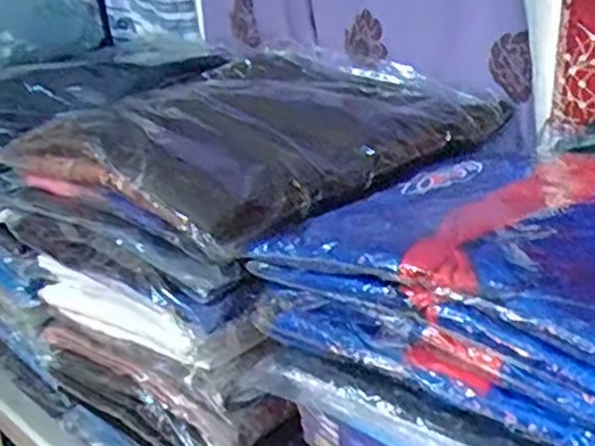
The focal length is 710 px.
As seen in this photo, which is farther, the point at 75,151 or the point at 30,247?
the point at 30,247

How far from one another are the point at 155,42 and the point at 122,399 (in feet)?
1.909

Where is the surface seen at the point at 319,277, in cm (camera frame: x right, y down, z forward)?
(1.2, 3.1, 40.7)

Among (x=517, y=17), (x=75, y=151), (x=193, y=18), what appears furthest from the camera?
(x=193, y=18)

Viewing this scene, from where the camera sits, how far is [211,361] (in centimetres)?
49.7

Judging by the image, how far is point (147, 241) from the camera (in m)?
0.497

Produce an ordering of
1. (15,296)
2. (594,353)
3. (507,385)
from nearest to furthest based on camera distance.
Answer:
(594,353), (507,385), (15,296)

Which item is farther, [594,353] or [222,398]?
[222,398]

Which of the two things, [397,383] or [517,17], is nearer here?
[397,383]

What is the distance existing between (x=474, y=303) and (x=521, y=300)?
2.5 cm

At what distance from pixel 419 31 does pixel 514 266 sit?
43.9 centimetres

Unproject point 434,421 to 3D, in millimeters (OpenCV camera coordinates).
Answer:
(68, 99, 353)

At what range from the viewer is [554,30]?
60.9cm

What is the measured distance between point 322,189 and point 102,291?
203mm

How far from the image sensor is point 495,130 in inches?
25.16

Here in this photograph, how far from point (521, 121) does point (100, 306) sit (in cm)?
40.3

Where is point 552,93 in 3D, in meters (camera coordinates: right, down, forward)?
(0.225, -0.114, 0.621)

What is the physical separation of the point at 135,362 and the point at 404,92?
14.52 inches

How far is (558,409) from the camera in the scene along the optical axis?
0.313m

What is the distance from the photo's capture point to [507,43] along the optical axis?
2.061ft

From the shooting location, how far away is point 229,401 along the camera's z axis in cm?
50.5

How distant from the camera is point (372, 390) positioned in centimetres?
37.9

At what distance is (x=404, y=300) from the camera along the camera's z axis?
1.190ft
